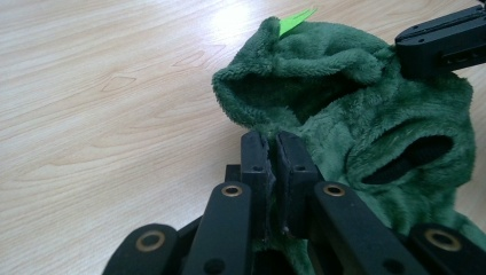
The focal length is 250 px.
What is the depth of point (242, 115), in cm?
12.1
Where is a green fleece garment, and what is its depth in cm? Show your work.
Location: (311, 83)
Endpoints: (254, 35), (467, 181)
Span in the image = √((467 - 254)² + (181 - 35)²) = 258 px
Actual span ≈ 13.8 cm
Distance = focal length × actual span / span in the image = 250 × 13.8 / 258 = 13.4 cm
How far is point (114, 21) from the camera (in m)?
0.273
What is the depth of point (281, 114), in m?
0.132
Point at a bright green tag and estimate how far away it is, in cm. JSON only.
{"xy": [289, 22], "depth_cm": 13.3}
